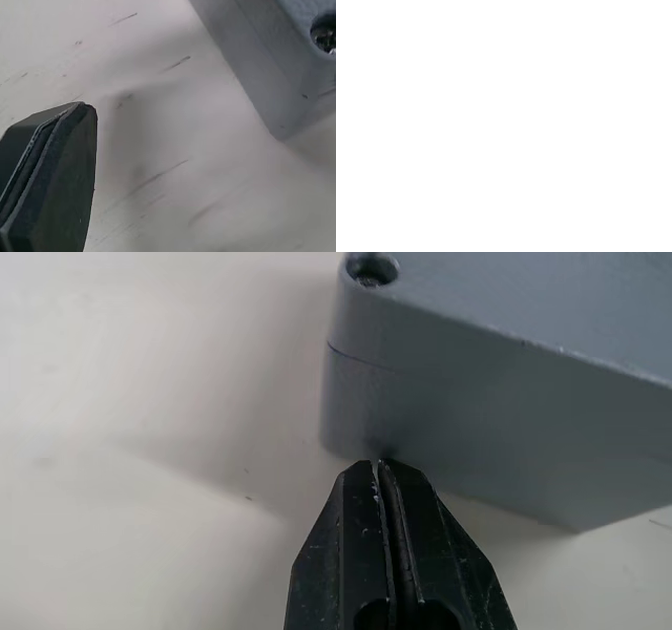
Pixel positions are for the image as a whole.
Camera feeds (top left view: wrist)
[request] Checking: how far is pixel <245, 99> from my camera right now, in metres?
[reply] Estimated at 0.121 metres.
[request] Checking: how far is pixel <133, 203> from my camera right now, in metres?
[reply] Estimated at 0.117 metres.
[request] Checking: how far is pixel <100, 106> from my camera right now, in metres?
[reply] Estimated at 0.126 metres.
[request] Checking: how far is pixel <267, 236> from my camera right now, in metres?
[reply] Estimated at 0.111 metres.
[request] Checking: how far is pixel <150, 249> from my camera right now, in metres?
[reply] Estimated at 0.114 metres.
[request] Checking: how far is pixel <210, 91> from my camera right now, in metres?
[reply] Estimated at 0.123 metres.
